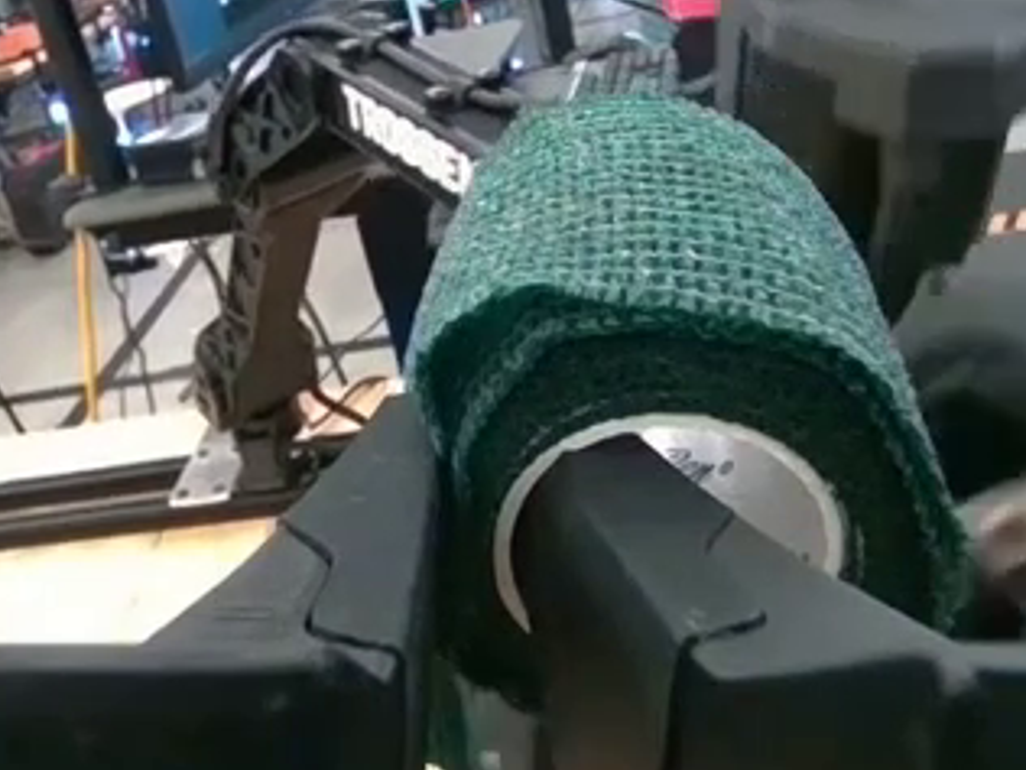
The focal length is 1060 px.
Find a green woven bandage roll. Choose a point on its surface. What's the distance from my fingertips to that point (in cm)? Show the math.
Where the fingertips would meet: at (476, 450), depth ≈ 11.0 cm
Green woven bandage roll: at (647, 287), depth ≈ 8.7 cm
Ahead = object depth - fingertip depth = 8.7 - 11.0 = -2.3 cm
Right of the fingertips ≈ 1.2 cm
Down from the fingertips ≈ -1.7 cm
Total distance = √(ahead² + right² + down²) = √((-2.3)² + 1.2² + (-1.7)²) = 3.1 cm
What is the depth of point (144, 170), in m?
1.202
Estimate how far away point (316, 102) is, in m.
0.450
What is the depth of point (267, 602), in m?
0.063
